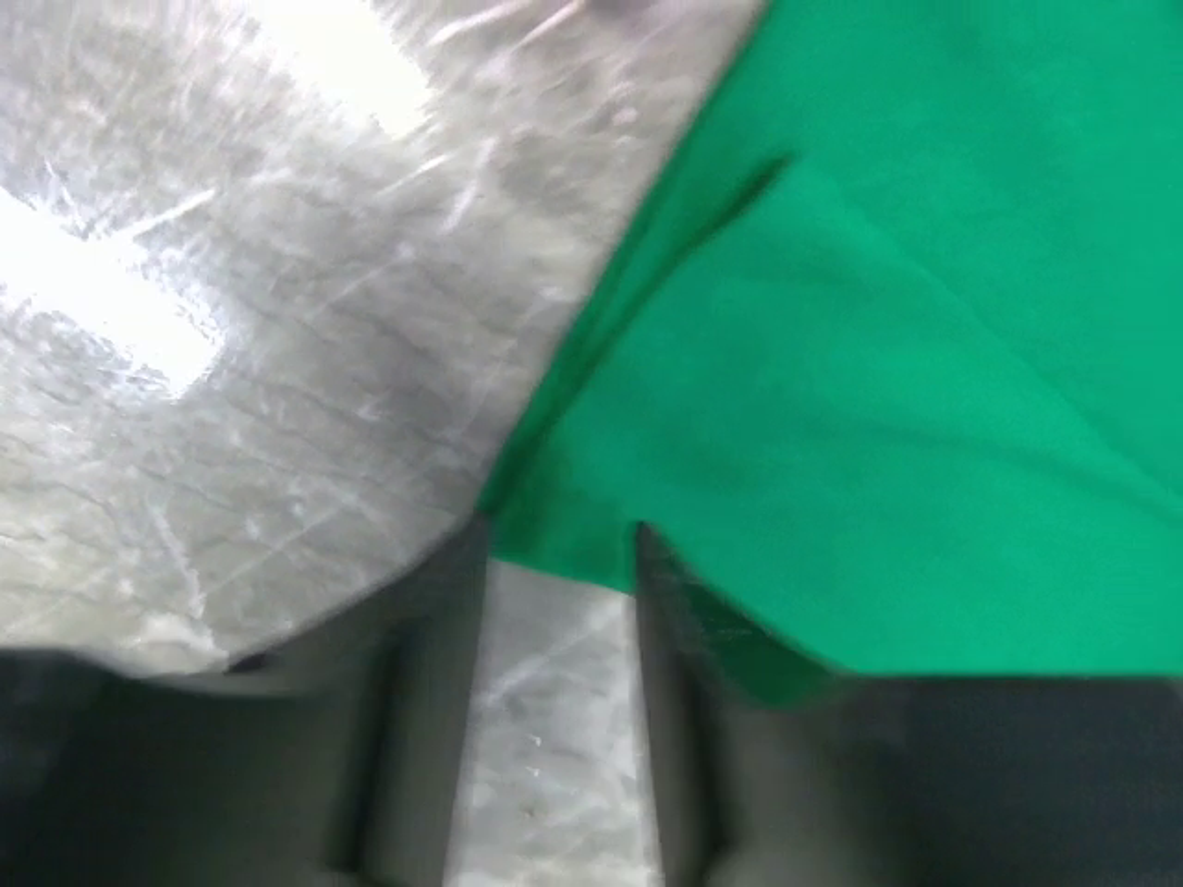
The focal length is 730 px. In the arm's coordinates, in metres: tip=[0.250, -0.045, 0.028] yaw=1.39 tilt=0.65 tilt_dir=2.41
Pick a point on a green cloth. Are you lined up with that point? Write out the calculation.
Green cloth: at (873, 352)
Where the gripper would land if lowered straight down: (532, 498)
Gap right in the picture ≈ 0.089 m
Gap up in the picture ≈ 0.029 m
Picture right, in the arm's axes = (cos(yaw), sin(yaw)) = (cos(1.39), sin(1.39)) = (0.180, 0.984)
Picture up, in the arm's axes = (-sin(yaw), cos(yaw)) = (-0.984, 0.180)
Move = gap right * picture right + gap up * picture up = 0.089 * (0.180, 0.984) + 0.029 * (-0.984, 0.180) = (-0.013, 0.093) m
New position = tip + move = (0.250, -0.045) + (-0.013, 0.093) = (0.237, 0.048) m
Distance to move = sqrt((-0.013)^2 + 0.093^2) = 0.094 m
Lined up (within 0.02 m)? 0.094 >= 0.02, so no
